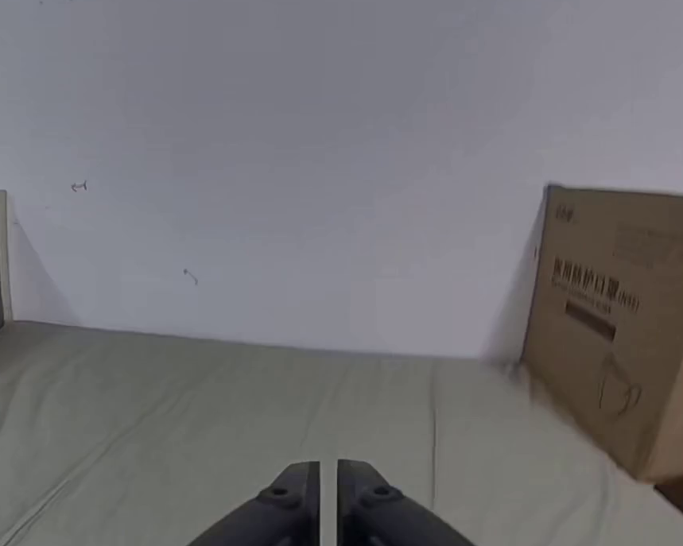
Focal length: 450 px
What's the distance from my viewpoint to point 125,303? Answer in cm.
114.2
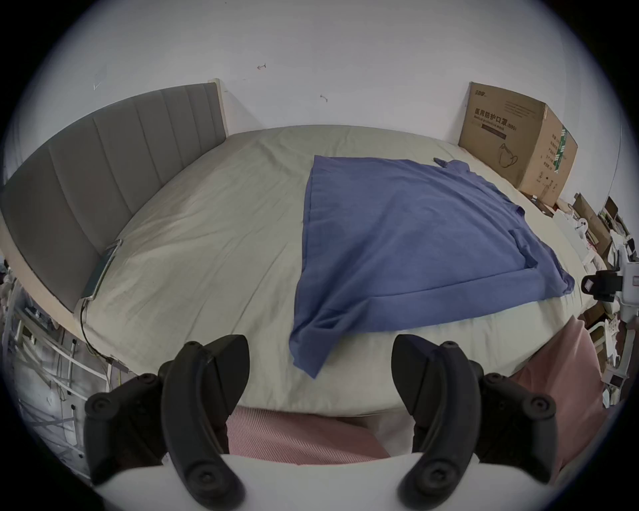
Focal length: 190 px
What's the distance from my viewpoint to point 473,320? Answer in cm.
17.2
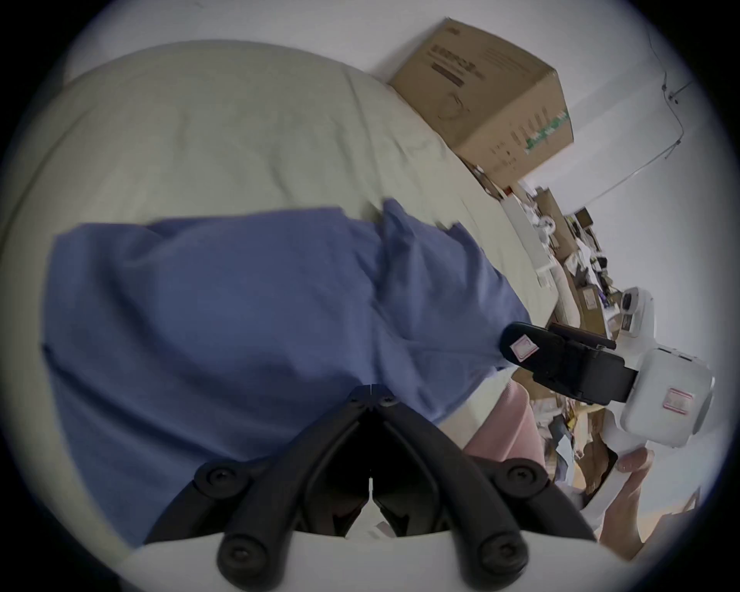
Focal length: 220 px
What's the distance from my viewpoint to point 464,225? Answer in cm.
33.5
